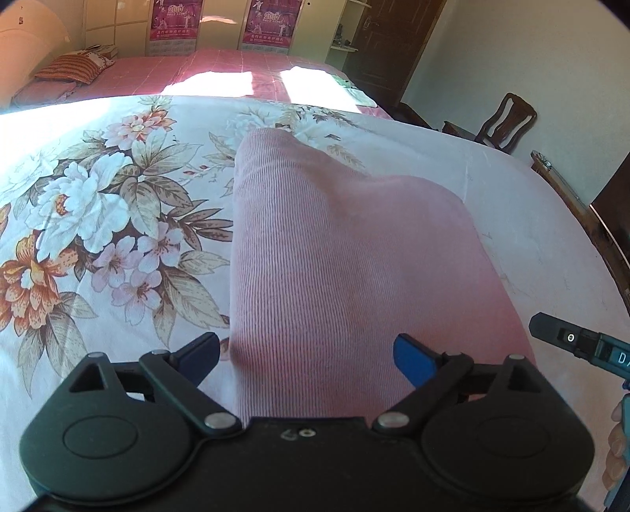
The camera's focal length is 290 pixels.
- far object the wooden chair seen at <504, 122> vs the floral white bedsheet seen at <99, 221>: the wooden chair
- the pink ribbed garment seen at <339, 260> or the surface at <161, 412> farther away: the pink ribbed garment seen at <339, 260>
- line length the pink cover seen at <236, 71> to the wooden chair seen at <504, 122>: 2099mm
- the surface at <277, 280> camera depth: 155mm
